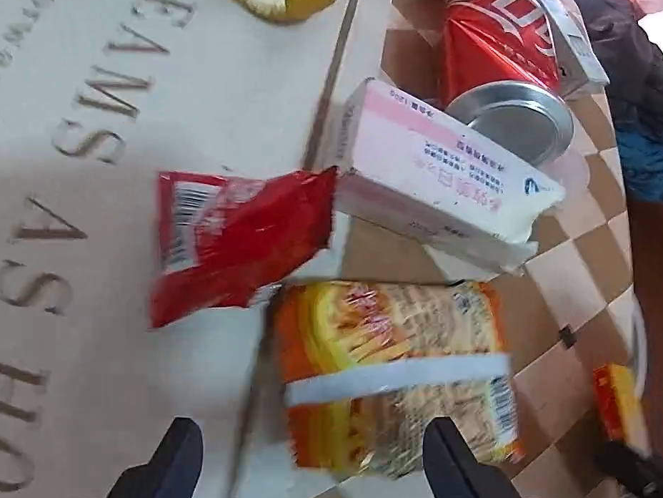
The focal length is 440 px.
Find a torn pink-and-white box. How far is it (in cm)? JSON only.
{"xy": [436, 175], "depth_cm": 15.5}
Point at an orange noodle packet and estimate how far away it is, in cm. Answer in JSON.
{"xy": [394, 376], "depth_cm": 14.6}
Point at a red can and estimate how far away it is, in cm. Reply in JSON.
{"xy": [501, 39], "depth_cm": 17.1}
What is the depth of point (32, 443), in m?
0.126
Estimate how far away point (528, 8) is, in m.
0.172
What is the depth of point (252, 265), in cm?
13.4
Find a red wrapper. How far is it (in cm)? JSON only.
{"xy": [236, 240], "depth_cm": 12.4}
